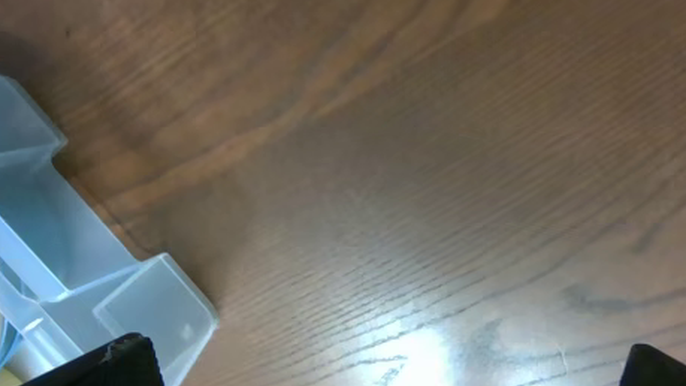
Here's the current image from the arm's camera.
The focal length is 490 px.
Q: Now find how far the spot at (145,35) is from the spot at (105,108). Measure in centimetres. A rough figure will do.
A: about 6 centimeters
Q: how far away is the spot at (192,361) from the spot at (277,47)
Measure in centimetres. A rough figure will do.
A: about 21 centimeters
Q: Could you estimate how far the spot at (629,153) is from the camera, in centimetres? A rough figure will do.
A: about 29 centimeters
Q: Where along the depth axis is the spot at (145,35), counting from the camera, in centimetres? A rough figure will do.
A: about 33 centimeters
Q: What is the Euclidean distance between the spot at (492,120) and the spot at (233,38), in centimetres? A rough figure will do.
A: about 18 centimeters
